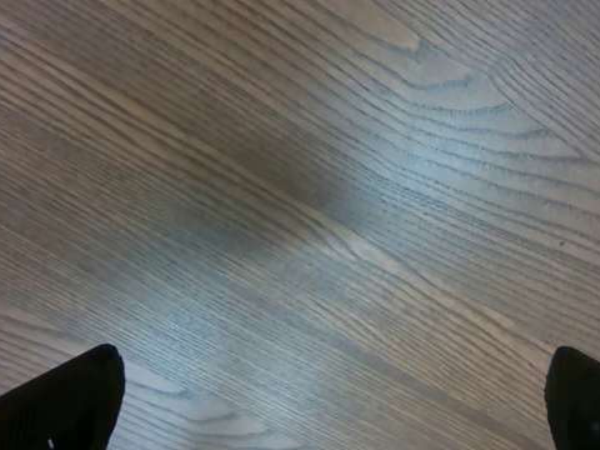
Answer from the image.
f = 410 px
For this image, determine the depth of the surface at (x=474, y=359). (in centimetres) 28.9
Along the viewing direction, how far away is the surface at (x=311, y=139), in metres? 0.253
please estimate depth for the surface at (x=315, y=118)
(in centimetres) 25.0
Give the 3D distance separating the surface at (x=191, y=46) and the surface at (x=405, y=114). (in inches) 5.2
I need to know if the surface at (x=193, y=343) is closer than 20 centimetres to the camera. no
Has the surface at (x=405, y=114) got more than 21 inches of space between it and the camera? no
